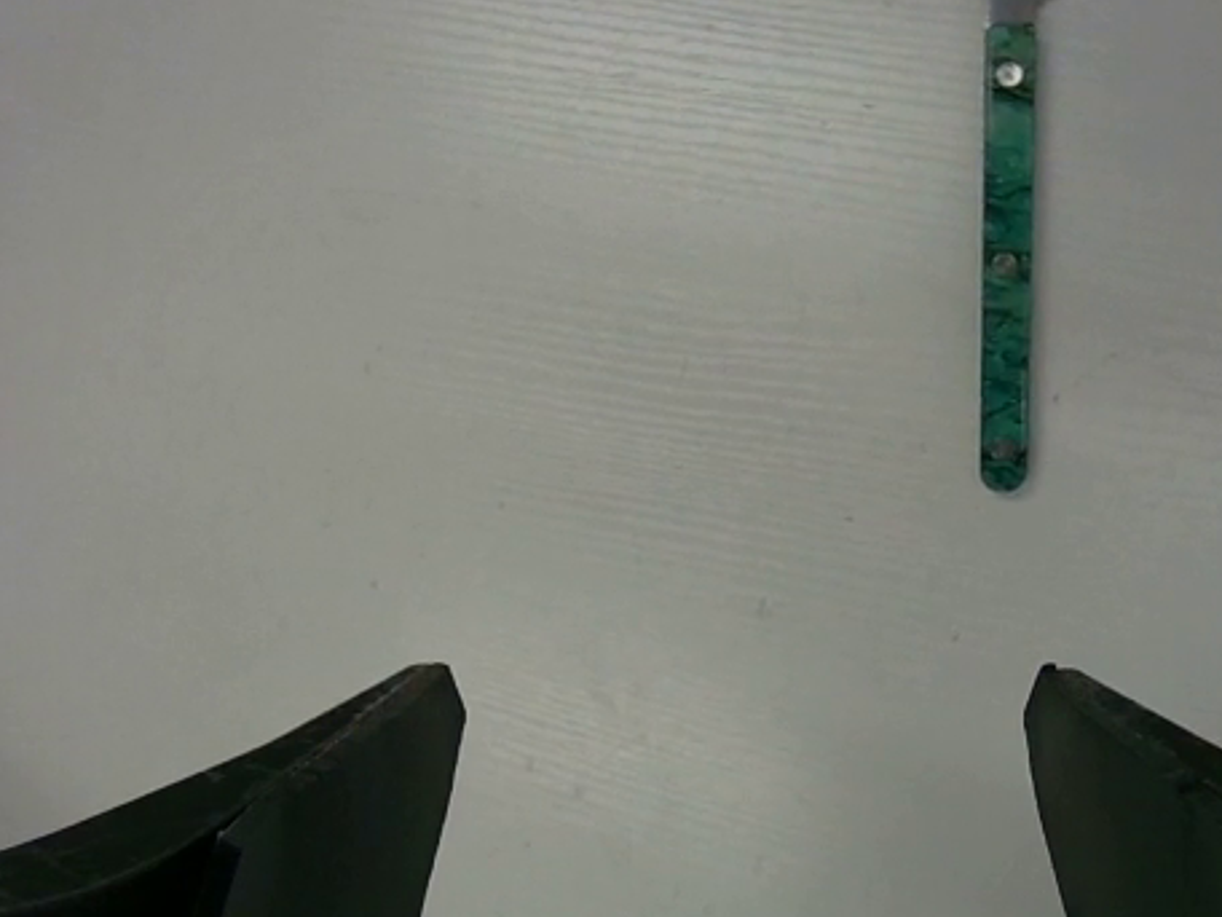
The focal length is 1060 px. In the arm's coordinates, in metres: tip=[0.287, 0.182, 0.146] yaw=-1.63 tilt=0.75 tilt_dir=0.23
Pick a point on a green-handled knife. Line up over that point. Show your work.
Green-handled knife: at (1014, 256)
Where the gripper would land: (882, 543)
Error right in the image ≈ 0.033 m
Error up in the image ≈ 0.075 m
Image right, in the arm's axes = (cos(yaw), sin(yaw)) = (cos(-1.63), sin(-1.63)) = (-0.059, -0.998)
Image up, in the arm's axes = (-sin(yaw), cos(yaw)) = (0.998, -0.059)
Move = error right · image right + error up · image up = 0.033 · (-0.059, -0.998) + 0.075 · (0.998, -0.059) = (0.073, -0.037) m
Target = tip + move = (0.287, 0.182) + (0.073, -0.037) = (0.360, 0.145) m
Distance to move = √(0.073² + (-0.037)²) = 0.082 m
Lined up before moving (within 0.02 m)? 0.082 ≥ 0.02, so no
